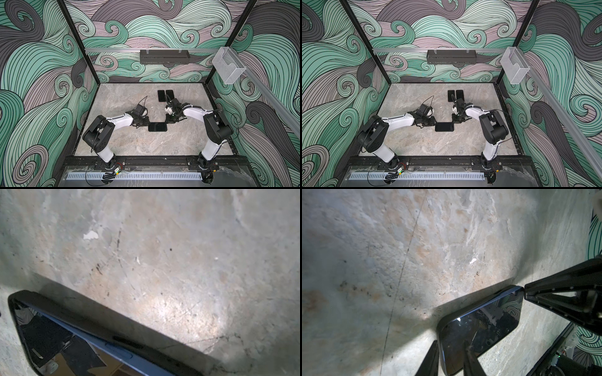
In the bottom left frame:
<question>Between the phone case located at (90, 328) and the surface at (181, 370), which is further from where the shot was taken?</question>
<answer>phone case located at (90, 328)</answer>
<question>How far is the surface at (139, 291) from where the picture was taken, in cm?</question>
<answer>11.3</answer>
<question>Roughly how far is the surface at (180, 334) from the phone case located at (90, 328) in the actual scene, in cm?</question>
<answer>5.7</answer>
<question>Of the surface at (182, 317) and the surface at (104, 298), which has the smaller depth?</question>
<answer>surface at (182, 317)</answer>
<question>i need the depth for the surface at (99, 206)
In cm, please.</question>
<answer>11.3</answer>
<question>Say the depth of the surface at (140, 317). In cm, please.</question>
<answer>11.7</answer>
